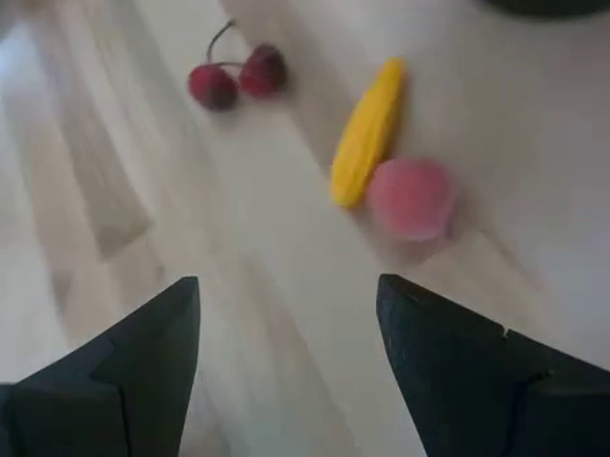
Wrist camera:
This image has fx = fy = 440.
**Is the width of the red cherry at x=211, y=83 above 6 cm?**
No

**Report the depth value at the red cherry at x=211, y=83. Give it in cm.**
From the lens, the red cherry at x=211, y=83 is about 20.9 cm away.

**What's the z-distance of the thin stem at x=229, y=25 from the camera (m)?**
The thin stem at x=229, y=25 has a depth from the camera of 0.231 m.

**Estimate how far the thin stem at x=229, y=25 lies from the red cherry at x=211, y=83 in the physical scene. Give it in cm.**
The estimated distance from the thin stem at x=229, y=25 to the red cherry at x=211, y=83 is 4.4 cm.

